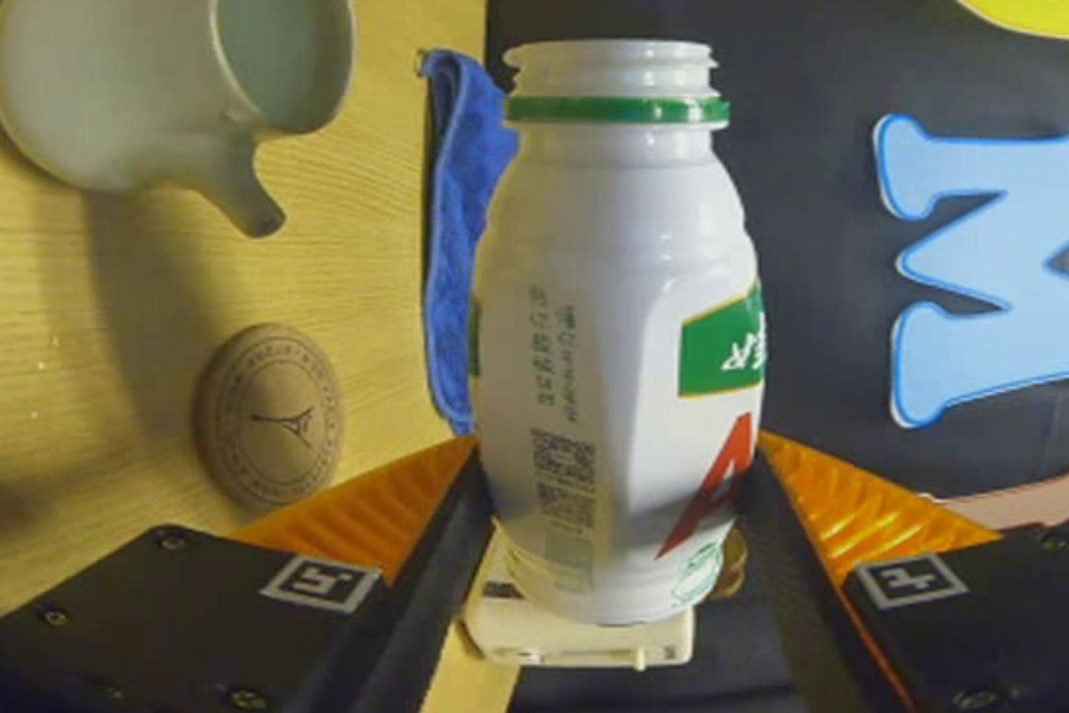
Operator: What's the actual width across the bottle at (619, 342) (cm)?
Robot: 5.1 centimeters
